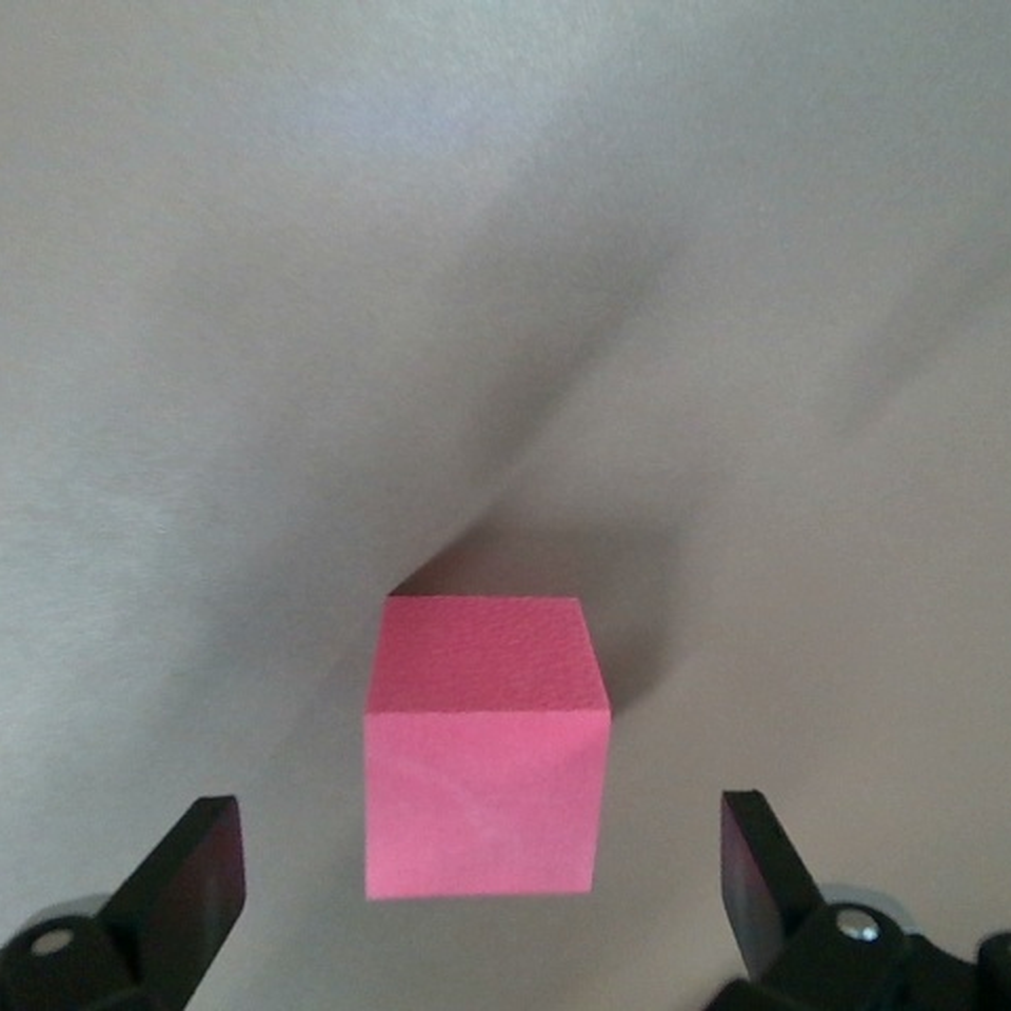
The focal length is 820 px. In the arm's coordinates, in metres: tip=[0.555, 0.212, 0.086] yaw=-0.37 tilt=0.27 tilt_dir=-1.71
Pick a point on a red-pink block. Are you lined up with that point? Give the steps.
Red-pink block: at (487, 721)
Where the gripper would land: (482, 716)
Gap right in the image: about 0.001 m
Gap up in the image: about 0.000 m
Image right, in the arm's axes = (cos(yaw), sin(yaw)) = (cos(-0.37), sin(-0.37)) = (0.932, -0.362)
Image up, in the arm's axes = (-sin(yaw), cos(yaw)) = (0.362, 0.932)
Move = gap right * image right + gap up * image up = 0.001 * (0.932, -0.362) + 0.000 * (0.362, 0.932) = (0.001, 0.000) m
New position = tip + move = (0.555, 0.212) + (0.001, 0.000) = (0.556, 0.212) m
Length of the move = sqrt(0.001^2 + 0.000^2) = 0.001 m
Lined up (within 0.02 m)? 0.001 < 0.02, so yes
